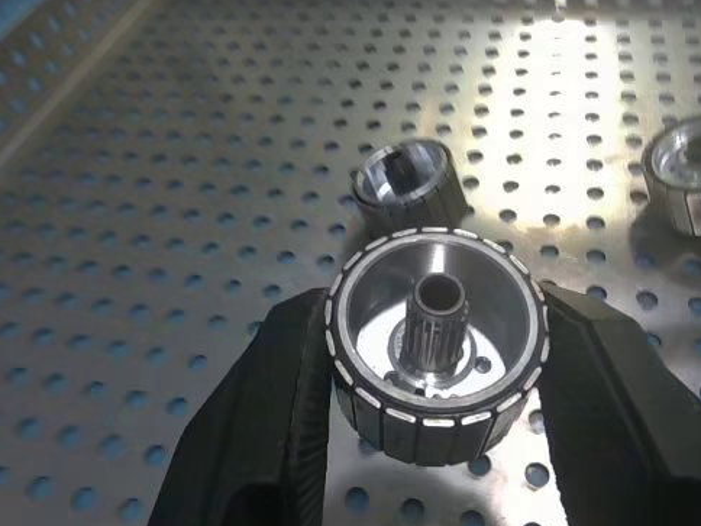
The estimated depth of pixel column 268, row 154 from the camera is 9.3 inches.
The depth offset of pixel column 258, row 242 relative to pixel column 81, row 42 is -4.0 inches.
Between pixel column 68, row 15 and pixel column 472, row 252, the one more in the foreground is pixel column 472, row 252.
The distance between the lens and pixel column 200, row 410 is 3.0 inches.
